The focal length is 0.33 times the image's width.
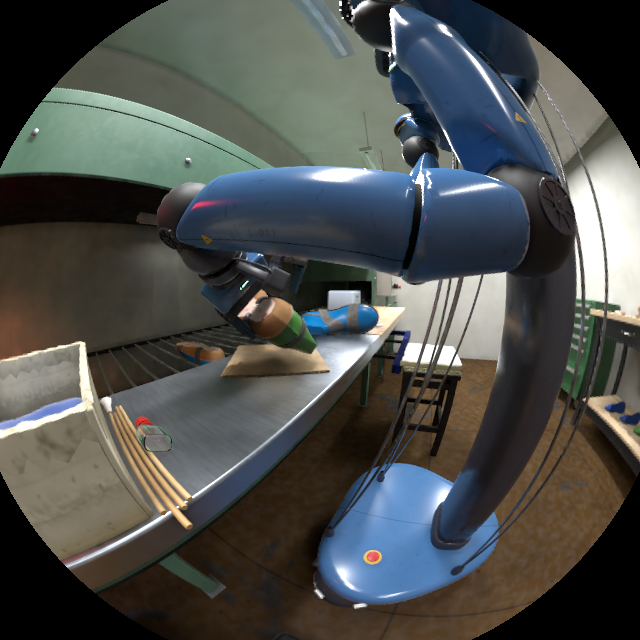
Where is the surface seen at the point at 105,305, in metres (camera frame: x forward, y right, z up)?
(0.599, -0.946, 0.064)

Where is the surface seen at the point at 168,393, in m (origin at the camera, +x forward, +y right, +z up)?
(0.236, -0.214, -0.104)

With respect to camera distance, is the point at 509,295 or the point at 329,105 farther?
the point at 329,105

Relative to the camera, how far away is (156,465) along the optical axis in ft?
0.353

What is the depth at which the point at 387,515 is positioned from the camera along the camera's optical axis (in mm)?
428

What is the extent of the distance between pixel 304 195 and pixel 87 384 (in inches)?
7.06

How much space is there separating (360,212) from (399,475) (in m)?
0.835

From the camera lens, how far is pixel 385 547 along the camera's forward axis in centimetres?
31.4

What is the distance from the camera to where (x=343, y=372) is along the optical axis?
1.135 ft

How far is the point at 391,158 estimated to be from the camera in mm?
2014

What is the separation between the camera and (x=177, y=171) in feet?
0.929

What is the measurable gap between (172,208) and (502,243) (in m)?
0.259

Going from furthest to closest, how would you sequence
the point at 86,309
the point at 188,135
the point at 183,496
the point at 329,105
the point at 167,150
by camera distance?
the point at 329,105 → the point at 86,309 → the point at 188,135 → the point at 167,150 → the point at 183,496

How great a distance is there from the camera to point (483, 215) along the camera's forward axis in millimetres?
85

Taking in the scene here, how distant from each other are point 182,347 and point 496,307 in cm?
332.1

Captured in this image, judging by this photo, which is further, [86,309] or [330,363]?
[86,309]

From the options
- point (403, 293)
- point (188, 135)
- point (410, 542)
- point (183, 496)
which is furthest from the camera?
point (403, 293)

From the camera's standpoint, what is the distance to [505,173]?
8.2 cm

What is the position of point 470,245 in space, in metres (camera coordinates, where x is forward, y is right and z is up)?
(0.096, 0.086, 0.043)

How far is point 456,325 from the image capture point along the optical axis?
254.5cm

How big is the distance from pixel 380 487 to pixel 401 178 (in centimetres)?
81.0

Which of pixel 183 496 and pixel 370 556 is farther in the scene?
pixel 370 556

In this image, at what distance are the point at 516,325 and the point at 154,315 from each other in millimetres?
1295
